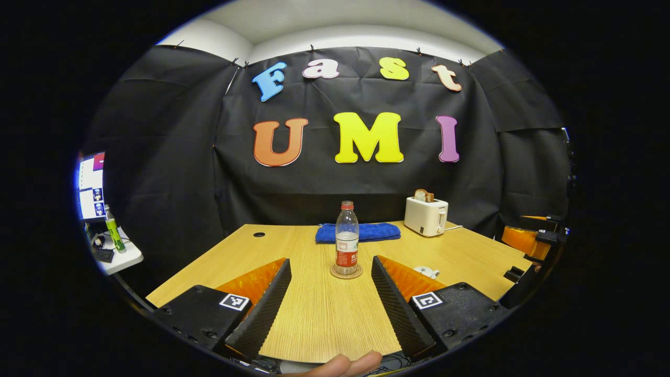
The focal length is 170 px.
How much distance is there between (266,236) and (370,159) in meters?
0.62

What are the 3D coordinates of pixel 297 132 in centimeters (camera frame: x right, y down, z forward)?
(-18.9, -33.4, 78.2)

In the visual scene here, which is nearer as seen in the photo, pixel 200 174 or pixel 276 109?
pixel 200 174

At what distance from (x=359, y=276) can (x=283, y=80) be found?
1.16m

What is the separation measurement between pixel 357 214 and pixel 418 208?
30.0 cm

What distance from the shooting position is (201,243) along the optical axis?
59.2 cm

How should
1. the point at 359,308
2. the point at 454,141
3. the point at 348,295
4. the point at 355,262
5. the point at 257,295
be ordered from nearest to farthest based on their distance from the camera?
1. the point at 257,295
2. the point at 359,308
3. the point at 348,295
4. the point at 355,262
5. the point at 454,141

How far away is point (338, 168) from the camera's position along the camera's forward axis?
78.4 cm

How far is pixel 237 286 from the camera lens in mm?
81

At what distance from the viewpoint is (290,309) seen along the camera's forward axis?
25.1 centimetres

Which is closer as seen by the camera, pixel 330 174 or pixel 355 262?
pixel 355 262

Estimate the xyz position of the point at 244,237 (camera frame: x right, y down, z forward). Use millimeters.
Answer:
(-377, 224, 601)

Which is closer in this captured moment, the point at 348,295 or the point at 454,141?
the point at 348,295

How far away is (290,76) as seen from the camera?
76.6 centimetres

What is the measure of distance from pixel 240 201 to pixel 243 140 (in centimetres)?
38.7

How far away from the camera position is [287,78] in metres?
0.77

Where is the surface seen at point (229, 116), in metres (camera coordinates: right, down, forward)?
(-0.623, -0.499, 0.744)

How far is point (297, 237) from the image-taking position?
0.66 metres

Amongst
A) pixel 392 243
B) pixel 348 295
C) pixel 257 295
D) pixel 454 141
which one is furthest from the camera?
pixel 454 141

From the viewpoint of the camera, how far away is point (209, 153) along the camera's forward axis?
686 millimetres

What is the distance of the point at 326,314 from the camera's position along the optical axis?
0.805ft

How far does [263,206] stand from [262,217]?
0.249 ft

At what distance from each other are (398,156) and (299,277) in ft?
2.41
